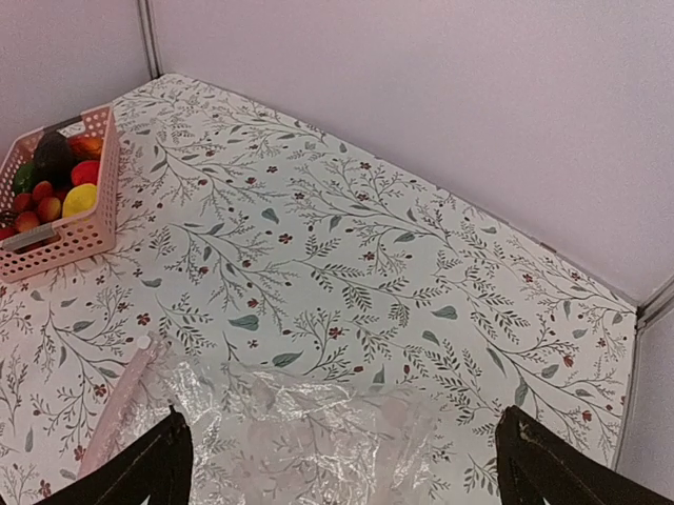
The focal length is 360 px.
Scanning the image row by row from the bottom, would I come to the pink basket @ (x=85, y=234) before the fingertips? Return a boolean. false
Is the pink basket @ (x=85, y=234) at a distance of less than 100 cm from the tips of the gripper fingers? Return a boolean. true
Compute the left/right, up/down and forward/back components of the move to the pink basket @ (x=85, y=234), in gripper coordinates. left: 30.8 cm / down: 4.9 cm / forward: 27.6 cm
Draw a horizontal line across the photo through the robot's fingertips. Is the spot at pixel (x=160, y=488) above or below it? below
